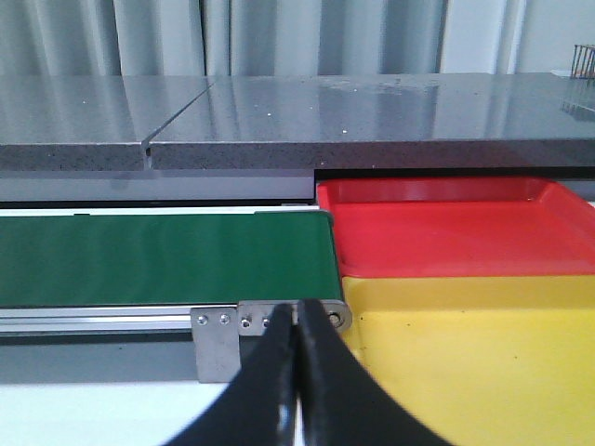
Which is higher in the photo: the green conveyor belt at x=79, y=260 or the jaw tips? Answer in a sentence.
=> In the photo, the green conveyor belt at x=79, y=260 appears higher than the jaw tips.
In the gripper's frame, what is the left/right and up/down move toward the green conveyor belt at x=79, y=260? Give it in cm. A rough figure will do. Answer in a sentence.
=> The in-plane displacement from the gripper axis to the green conveyor belt at x=79, y=260 amounts to 18 cm to the left and 10 cm down.
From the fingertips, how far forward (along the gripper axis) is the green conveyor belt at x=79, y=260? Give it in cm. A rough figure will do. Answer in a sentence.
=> Moving straight along its axis, the tool tip reaches the level of the green conveyor belt at x=79, y=260 after 25 cm.
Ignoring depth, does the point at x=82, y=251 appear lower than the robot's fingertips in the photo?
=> No.
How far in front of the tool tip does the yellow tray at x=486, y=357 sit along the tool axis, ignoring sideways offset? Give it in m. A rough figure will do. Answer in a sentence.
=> The approach-axis offset between the TCP and the yellow tray at x=486, y=357 is 0.21 m.
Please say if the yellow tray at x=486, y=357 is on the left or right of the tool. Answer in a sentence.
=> Relative to the gripper, the yellow tray at x=486, y=357 is on the right.
